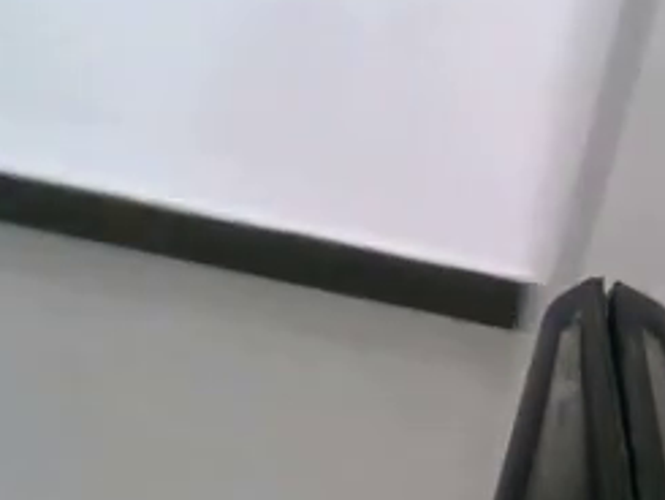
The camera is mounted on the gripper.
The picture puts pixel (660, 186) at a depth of 15.3 inches.
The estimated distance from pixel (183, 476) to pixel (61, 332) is 7.3 inches.
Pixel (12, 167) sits 33.2 inches from the camera.
